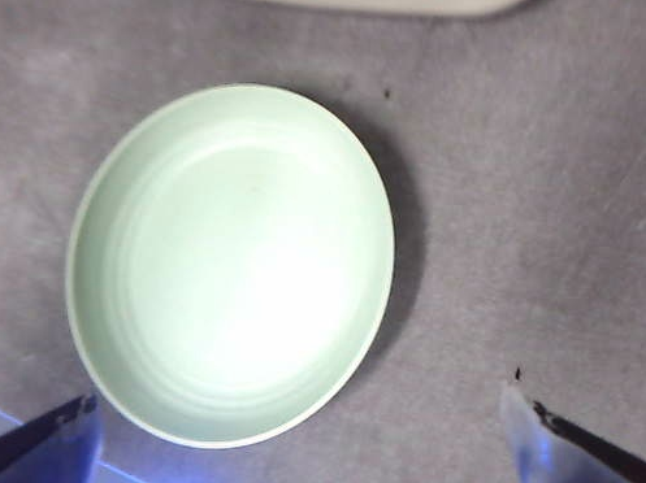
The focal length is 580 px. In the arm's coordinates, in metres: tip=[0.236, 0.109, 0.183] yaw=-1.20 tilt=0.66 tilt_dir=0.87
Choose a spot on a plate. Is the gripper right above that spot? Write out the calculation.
Plate: at (229, 259)
Spot straight below the gripper: (422, 413)
Error right in the picture ≈ -0.105 m
Error up in the picture ≈ 0.085 m
Picture right, in the arm's axes = (cos(yaw), sin(yaw)) = (cos(-1.20), sin(-1.20)) = (0.362, -0.932)
Picture up, in the arm's axes = (-sin(yaw), cos(yaw)) = (0.932, 0.362)
Move = error right · picture right + error up · picture up = -0.105 · (0.362, -0.932) + 0.085 · (0.932, 0.362) = (0.041, 0.129) m
New position = tip + move = (0.236, 0.109) + (0.041, 0.129) = (0.277, 0.238) m
Distance to move = √(0.041² + 0.129²) = 0.135 m
Lined up (within 0.02 m)? 0.135 ≥ 0.02, so no
